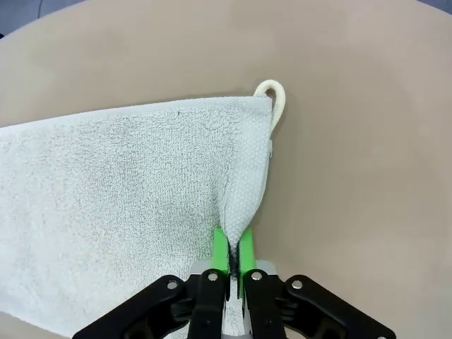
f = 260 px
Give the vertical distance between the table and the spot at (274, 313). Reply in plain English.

Its height is 7.9 cm.

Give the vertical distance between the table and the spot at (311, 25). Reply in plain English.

Its height is 0.0 cm.

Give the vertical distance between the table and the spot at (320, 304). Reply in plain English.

Its height is 7.5 cm.

